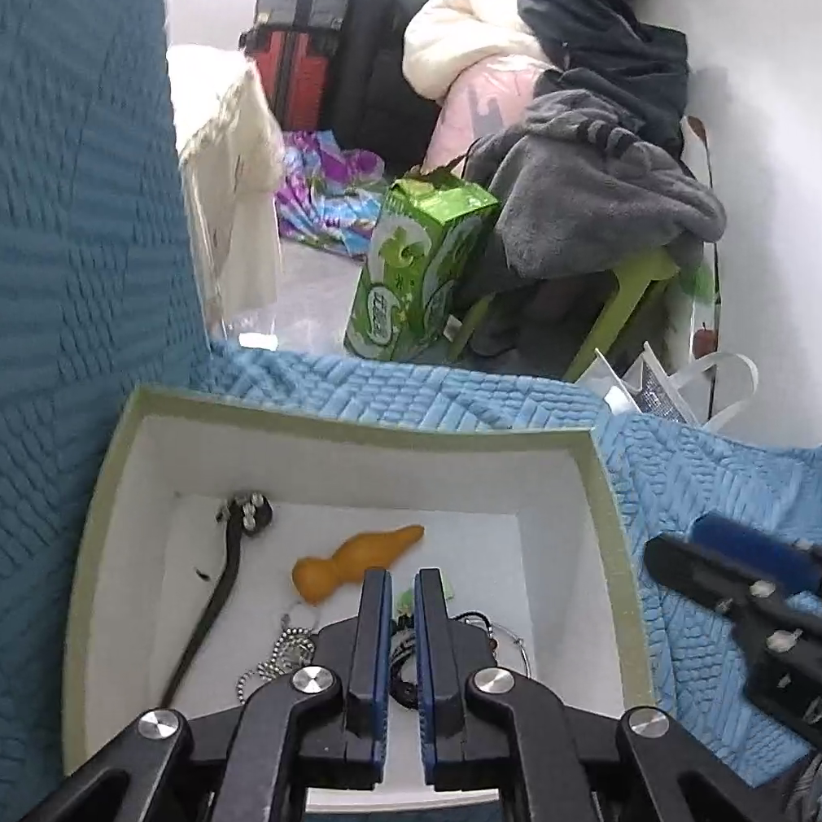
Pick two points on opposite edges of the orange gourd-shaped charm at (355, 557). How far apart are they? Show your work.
Actual size ≈ 8.6 cm
Endpoints: (296, 587), (420, 525)
Size in the image = √((420 − 296)² + (587 − 525)²) = 139 px
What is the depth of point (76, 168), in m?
0.144
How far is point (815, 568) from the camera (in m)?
0.132
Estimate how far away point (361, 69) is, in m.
1.066
